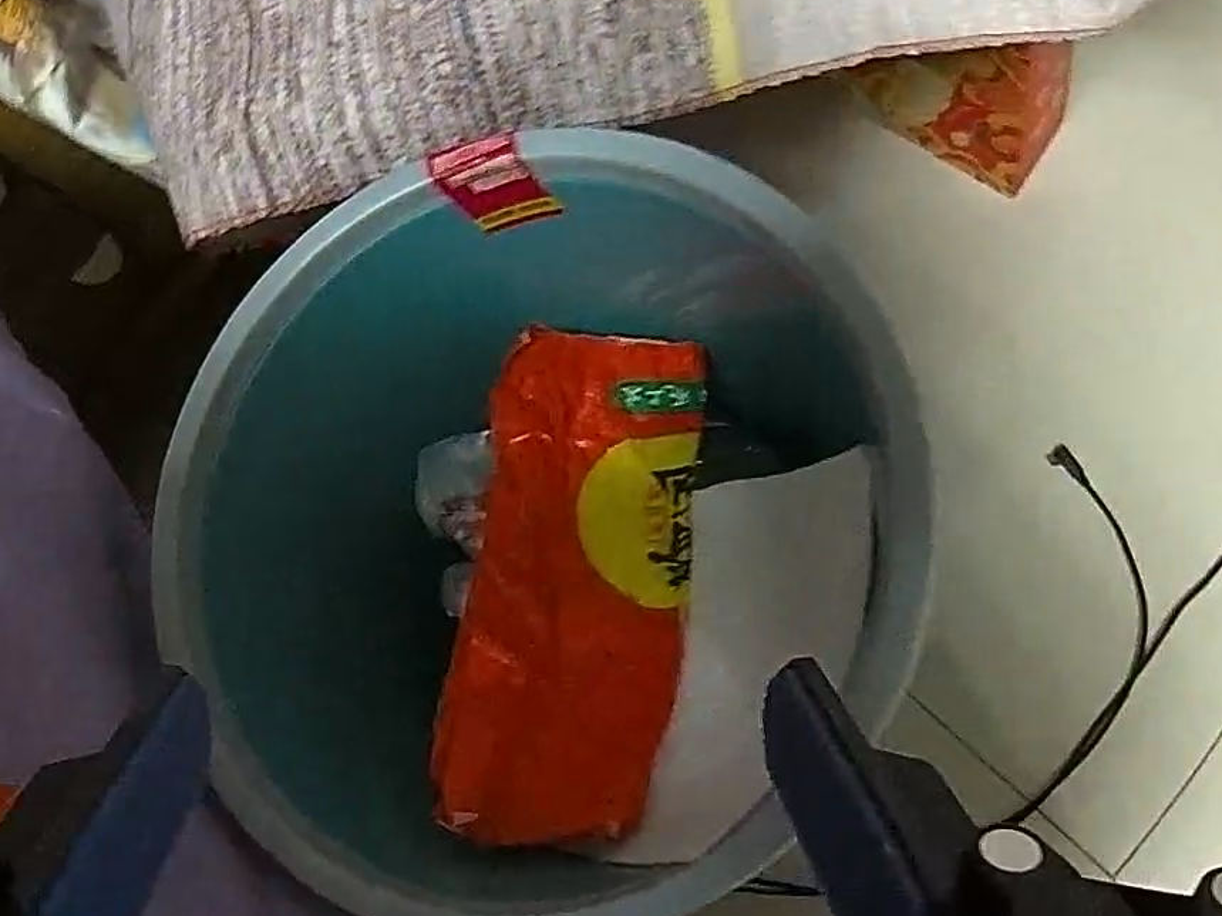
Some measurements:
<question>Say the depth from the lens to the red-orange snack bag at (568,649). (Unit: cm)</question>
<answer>28.2cm</answer>
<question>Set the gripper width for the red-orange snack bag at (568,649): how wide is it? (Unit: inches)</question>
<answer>2.9in</answer>
